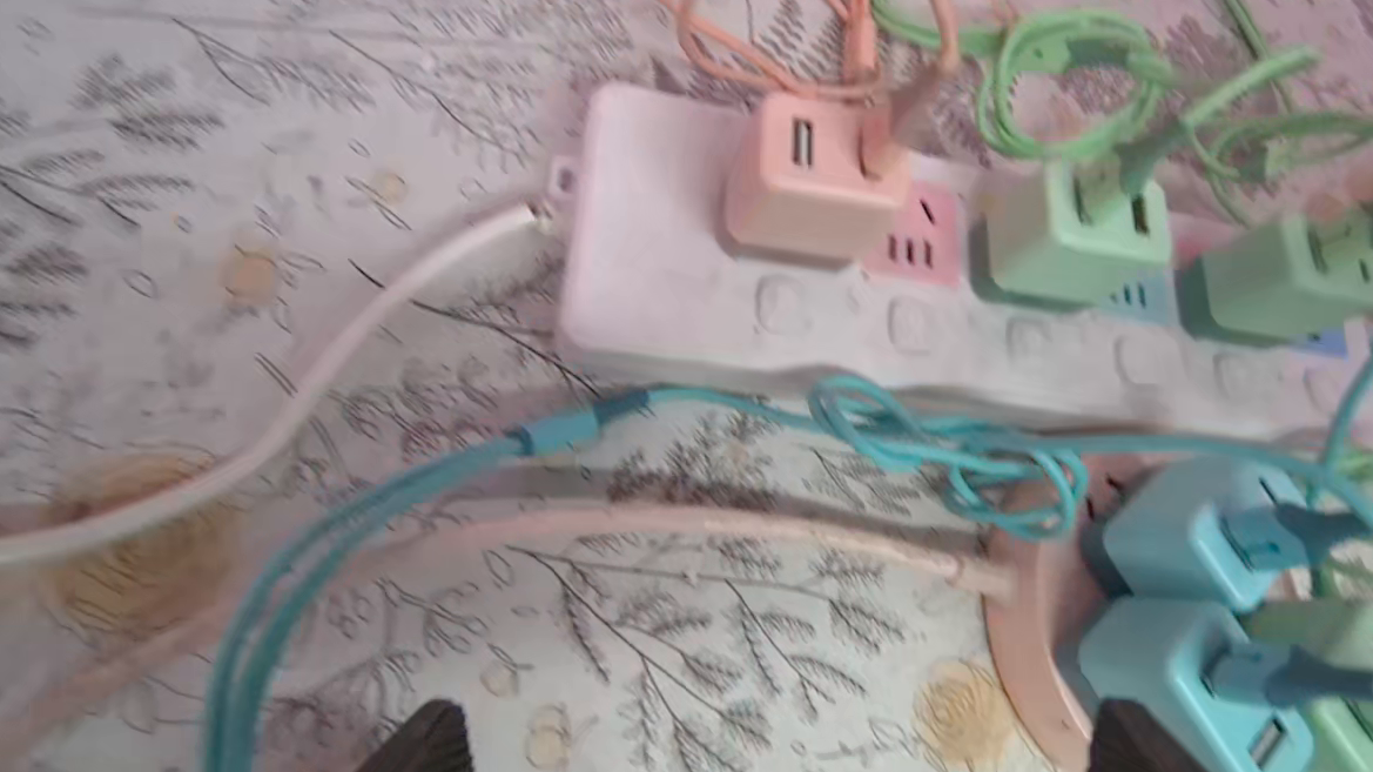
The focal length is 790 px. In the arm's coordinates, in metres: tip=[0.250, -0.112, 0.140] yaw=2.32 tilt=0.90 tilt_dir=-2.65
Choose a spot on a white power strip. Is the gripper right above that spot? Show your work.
White power strip: pixel (672, 309)
Going straight down, the gripper lands at: (623, 696)
Offset right in the picture ≈ 0.002 m
Offset up in the picture ≈ 0.091 m
Picture right, in the arm's axes = (cos(yaw), sin(yaw)) = (cos(2.32), sin(2.32)) = (-0.681, 0.732)
Picture up, in the arm's axes = (-sin(yaw), cos(yaw)) = (-0.732, -0.681)
Move = offset right * picture right + offset up * picture up = 0.002 * (-0.681, 0.732) + 0.091 * (-0.732, -0.681) = (-0.068, -0.061) m
New position = tip + move = (0.250, -0.112) + (-0.068, -0.061) = (0.182, -0.173) m
Length of the move = sqrt((-0.068)^2 + (-0.061)^2) = 0.091 m
Lined up (within 0.02 m)? 0.091 >= 0.02, so no
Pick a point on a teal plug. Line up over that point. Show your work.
Teal plug: pixel (1150, 648)
Going straight down, the gripper lands at: (623, 696)
Offset right in the picture ≈ 0.119 m
Offset up in the picture ≈ 0.009 m
Picture right, in the arm's axes = (cos(yaw), sin(yaw)) = (cos(2.32), sin(2.32)) = (-0.681, 0.732)
Picture up, in the arm's axes = (-sin(yaw), cos(yaw)) = (-0.732, -0.681)
Move = offset right * picture right + offset up * picture up = 0.119 * (-0.681, 0.732) + 0.009 * (-0.732, -0.681) = (-0.088, 0.081) m
New position = tip + move = (0.250, -0.112) + (-0.088, 0.081) = (0.162, -0.031) m
Length of the move = sqrt((-0.088)^2 + 0.081^2) = 0.120 m
Lined up already (within 0.02 m)? 0.120 >= 0.02, so no
